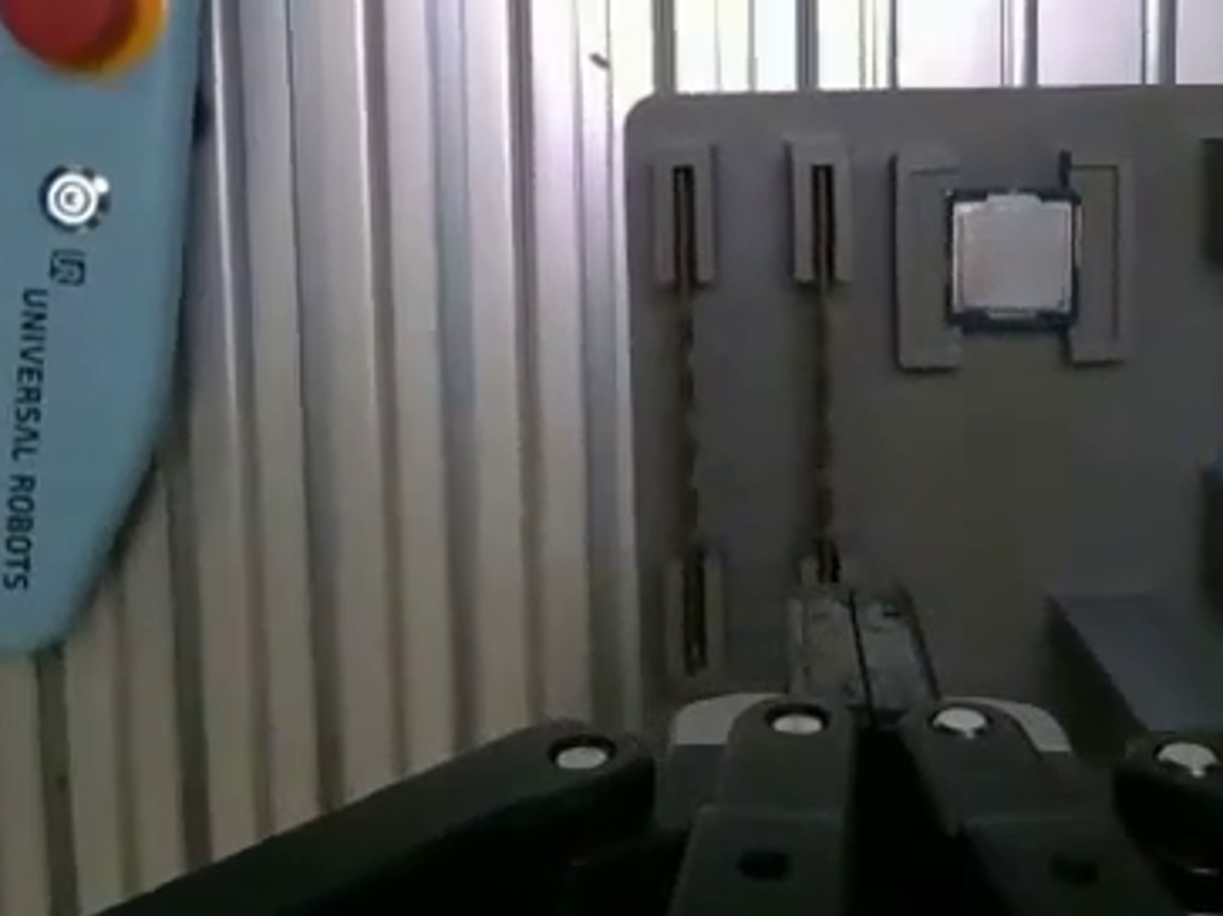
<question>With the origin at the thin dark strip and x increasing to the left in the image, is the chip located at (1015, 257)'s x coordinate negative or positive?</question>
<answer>negative</answer>
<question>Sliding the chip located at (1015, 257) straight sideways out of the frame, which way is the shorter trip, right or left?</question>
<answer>right</answer>
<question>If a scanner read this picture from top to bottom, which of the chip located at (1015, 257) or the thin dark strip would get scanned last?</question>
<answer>the thin dark strip</answer>
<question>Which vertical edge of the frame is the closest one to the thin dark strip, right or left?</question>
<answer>right</answer>
